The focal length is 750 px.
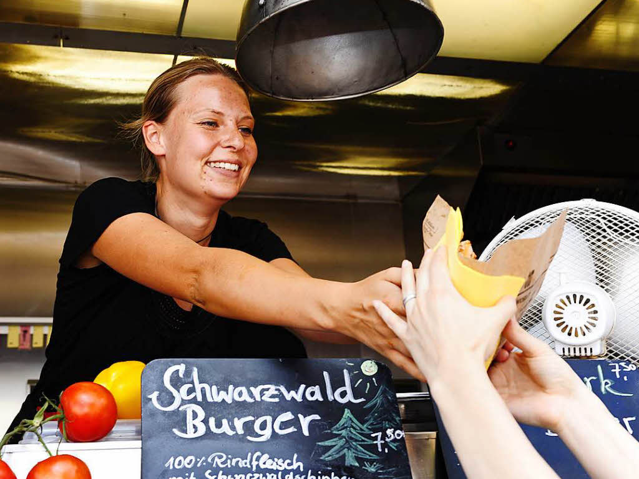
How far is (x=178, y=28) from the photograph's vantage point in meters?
2.96

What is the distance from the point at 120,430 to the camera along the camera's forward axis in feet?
3.84

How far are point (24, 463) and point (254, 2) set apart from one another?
3.02 ft

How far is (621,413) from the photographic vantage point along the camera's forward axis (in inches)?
51.7

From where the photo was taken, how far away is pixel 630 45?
10.4 feet

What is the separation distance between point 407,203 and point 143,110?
2827 mm

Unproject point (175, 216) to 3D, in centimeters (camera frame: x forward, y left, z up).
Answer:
(168, 33, 5)

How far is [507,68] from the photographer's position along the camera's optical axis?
3.31m

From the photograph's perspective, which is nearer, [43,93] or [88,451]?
[88,451]

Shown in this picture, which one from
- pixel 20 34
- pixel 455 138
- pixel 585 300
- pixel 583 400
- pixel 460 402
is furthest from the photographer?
pixel 455 138

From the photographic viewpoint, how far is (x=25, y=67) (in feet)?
10.2

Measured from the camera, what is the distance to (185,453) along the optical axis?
106cm

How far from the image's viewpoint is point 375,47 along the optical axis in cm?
160

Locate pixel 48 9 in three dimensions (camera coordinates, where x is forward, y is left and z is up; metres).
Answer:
(2.79, 1.01, 0.86)

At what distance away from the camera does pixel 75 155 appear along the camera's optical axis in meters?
3.98

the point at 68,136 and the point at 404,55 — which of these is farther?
the point at 68,136

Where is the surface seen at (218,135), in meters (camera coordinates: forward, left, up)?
(1.68, 0.23, 0.24)

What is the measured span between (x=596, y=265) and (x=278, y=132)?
2.55 metres

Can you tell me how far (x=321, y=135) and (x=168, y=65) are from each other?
3.37 ft

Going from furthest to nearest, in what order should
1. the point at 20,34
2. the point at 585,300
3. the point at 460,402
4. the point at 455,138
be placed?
the point at 455,138
the point at 20,34
the point at 585,300
the point at 460,402

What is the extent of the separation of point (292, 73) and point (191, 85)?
0.85ft

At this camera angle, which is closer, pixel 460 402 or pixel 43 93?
pixel 460 402

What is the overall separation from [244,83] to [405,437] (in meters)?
0.95
